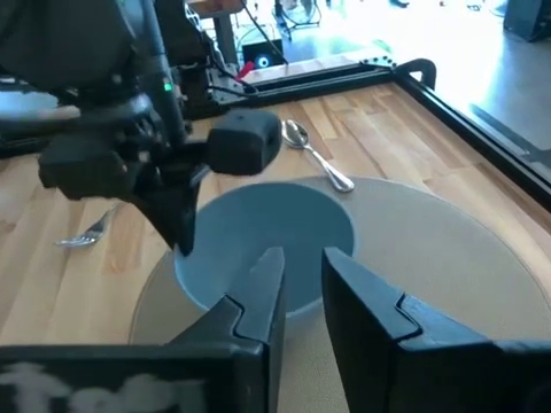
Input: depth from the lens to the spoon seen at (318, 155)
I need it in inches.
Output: The camera is 20.8 inches from the spoon seen at (318, 155).
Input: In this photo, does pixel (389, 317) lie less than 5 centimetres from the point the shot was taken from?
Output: No
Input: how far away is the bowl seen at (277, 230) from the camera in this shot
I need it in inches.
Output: Looks like 14.5 inches.
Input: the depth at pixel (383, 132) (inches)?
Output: It's about 22.1 inches away.
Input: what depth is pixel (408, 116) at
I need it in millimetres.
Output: Looks like 589 millimetres.
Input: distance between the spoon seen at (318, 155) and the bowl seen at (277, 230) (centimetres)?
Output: Roughly 19.6 centimetres.
